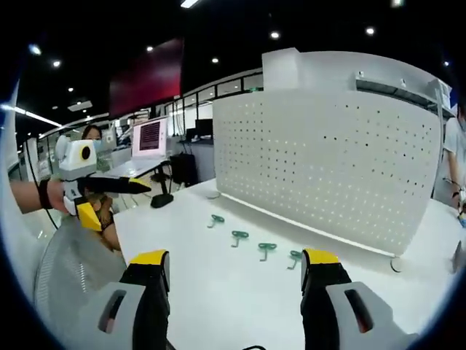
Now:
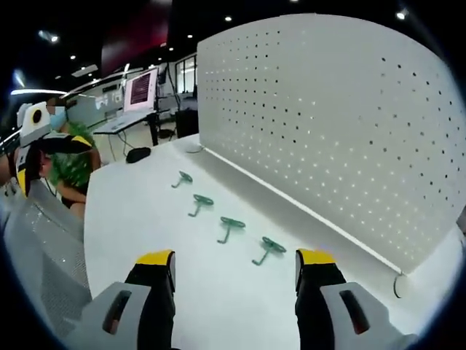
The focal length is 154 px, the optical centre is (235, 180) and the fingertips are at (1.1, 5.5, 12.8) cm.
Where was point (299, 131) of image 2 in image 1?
[295, 166]
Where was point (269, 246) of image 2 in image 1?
[295, 256]
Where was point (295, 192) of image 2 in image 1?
[298, 217]
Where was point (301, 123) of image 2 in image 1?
[297, 159]
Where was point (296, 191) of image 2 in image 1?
[299, 216]
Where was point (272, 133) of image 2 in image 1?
[275, 173]
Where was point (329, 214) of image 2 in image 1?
[328, 228]
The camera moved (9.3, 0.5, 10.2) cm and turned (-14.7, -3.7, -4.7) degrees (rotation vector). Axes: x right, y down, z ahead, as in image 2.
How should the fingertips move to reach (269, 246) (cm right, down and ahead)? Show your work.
Same point in image 1: (295, 256)
Lens distortion: too large to triangulate
Depth by eye ≈ 22.1 cm
Right of the camera ≈ 5.4 cm
Down from the camera ≈ 10.3 cm
From the fingertips = (right, down, depth) − fingertips = (5.4, 10.3, 22.1) − (1.1, 5.5, 12.8) = (4.3, 4.8, 9.3) cm
Between the fingers? no
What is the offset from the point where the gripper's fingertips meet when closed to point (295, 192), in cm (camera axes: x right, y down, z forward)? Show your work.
Same point in image 1: (298, 217)
Lens distortion: too large to triangulate
Depth by eye ≈ 29.6 cm
Right of the camera ≈ 12.2 cm
Down from the camera ≈ 2.4 cm
From the fingertips = (right, down, depth) − fingertips = (12.2, 2.4, 29.6) − (1.1, 5.5, 12.8) = (11.1, -3.1, 16.8) cm
Between the fingers? no
